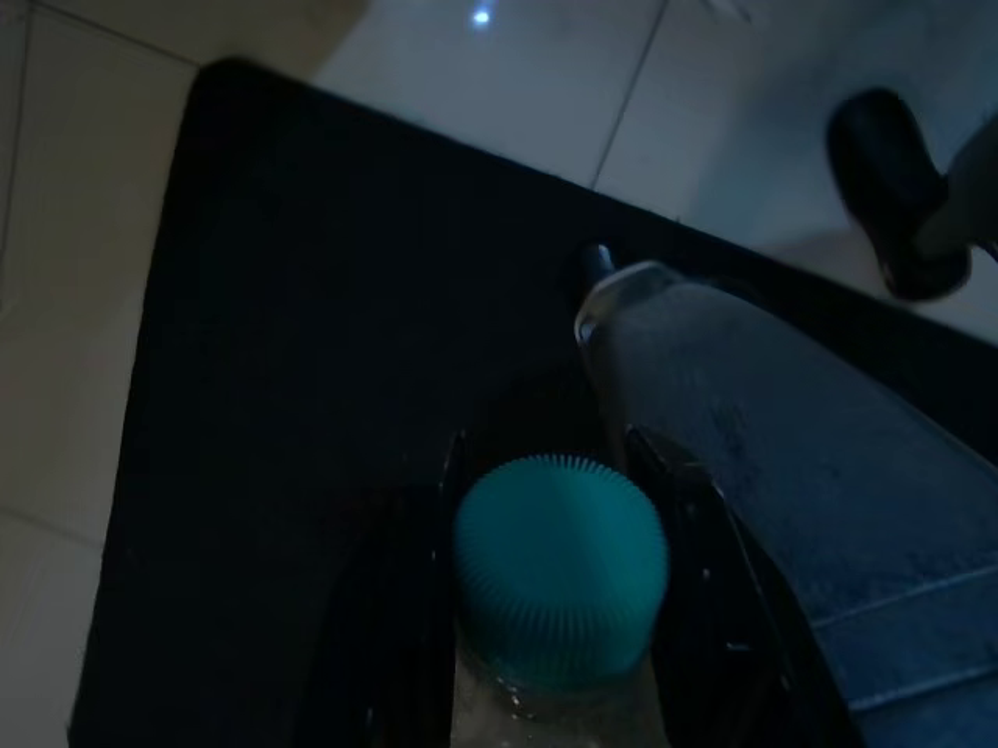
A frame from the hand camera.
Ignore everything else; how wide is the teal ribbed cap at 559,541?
~25 millimeters
